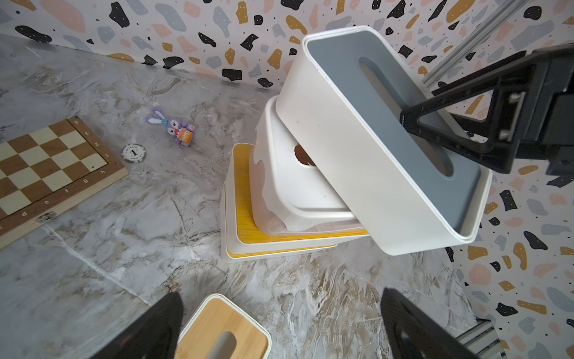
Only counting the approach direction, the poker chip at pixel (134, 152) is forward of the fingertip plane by 0.321 meters.
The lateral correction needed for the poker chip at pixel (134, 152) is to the left.
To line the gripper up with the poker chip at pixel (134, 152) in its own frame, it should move 0.294 meters left and 0.034 meters down.
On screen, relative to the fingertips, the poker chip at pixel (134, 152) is higher.
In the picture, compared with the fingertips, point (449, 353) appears lower.
